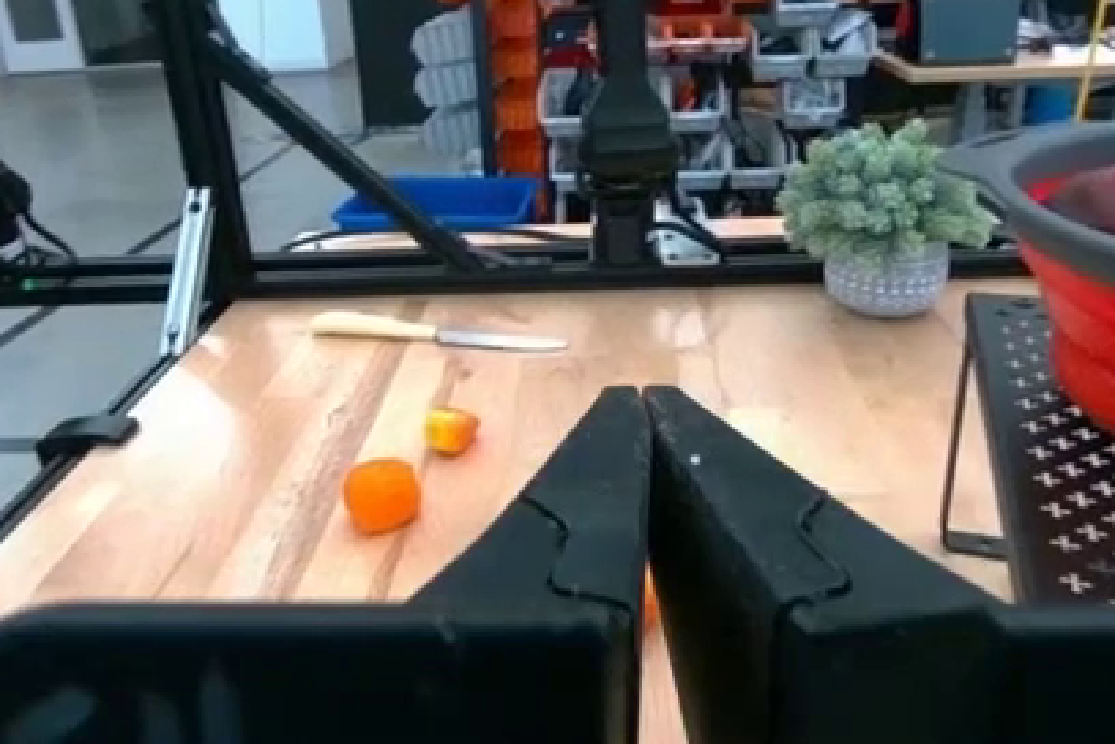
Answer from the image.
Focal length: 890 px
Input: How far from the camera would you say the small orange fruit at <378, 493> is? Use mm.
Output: 482 mm
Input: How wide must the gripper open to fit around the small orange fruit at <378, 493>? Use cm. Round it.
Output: 4 cm
